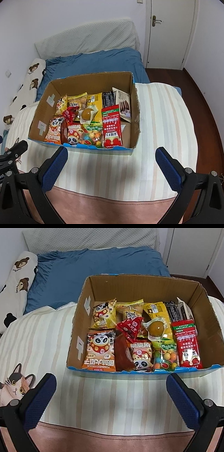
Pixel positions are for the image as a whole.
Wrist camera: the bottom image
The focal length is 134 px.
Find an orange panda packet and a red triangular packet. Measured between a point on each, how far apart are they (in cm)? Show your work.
Orange panda packet: pixel (100, 351), depth ≈ 32.8 cm
Red triangular packet: pixel (130, 328), depth ≈ 31.1 cm
Gap in the image plane ≈ 9.1 cm
Depth gap = 32.8 - 31.1 = 1.7 cm
Total distance = √(gap in the image plane² + depth gap²) = √(9.1² + 1.7²) = 9.3 cm
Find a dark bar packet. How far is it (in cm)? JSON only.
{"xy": [173, 314], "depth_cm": 34.8}
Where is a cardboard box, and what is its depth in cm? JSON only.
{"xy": [212, 326], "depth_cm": 27.0}
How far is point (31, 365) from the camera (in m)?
0.34
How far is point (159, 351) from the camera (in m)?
0.30
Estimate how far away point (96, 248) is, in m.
1.32
